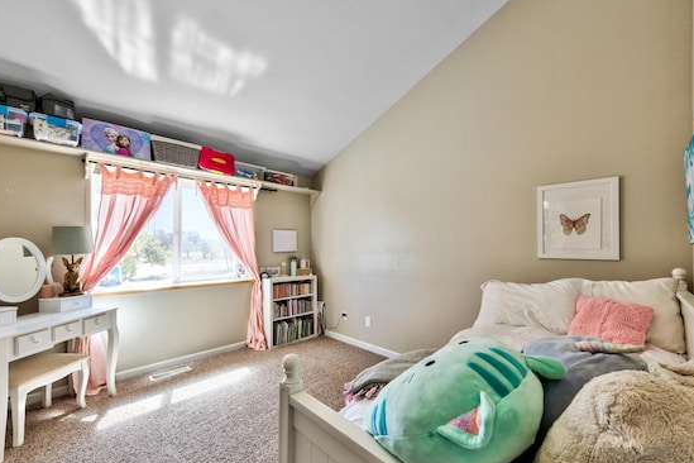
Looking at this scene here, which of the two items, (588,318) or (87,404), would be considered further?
(87,404)

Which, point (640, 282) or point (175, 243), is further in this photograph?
point (175, 243)

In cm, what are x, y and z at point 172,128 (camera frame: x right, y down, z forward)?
(-173, -102, 290)

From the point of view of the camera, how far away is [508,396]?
583 millimetres

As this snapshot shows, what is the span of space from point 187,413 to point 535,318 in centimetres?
256

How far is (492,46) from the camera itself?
99.0 inches

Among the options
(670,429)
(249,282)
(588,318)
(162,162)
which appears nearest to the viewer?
(670,429)

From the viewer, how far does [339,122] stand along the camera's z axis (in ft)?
10.7

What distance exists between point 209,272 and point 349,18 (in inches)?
111

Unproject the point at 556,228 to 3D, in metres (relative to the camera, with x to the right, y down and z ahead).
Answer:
(1.58, -0.02, 2.15)

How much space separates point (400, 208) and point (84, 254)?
2.88 metres

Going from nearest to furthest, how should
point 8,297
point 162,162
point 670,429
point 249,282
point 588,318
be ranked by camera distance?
point 670,429, point 588,318, point 8,297, point 162,162, point 249,282

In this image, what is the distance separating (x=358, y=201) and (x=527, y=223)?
184 centimetres

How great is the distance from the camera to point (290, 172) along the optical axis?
404 centimetres

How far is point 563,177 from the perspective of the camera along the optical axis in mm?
2152

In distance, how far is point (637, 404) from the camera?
469mm

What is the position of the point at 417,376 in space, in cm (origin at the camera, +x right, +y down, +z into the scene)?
(17, 35, 68)

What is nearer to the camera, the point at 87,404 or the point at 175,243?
the point at 87,404

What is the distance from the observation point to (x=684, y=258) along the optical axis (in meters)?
1.75

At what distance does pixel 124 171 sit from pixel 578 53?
3807 millimetres

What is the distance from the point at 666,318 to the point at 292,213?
359cm

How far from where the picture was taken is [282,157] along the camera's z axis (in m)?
3.73

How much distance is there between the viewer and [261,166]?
373 centimetres
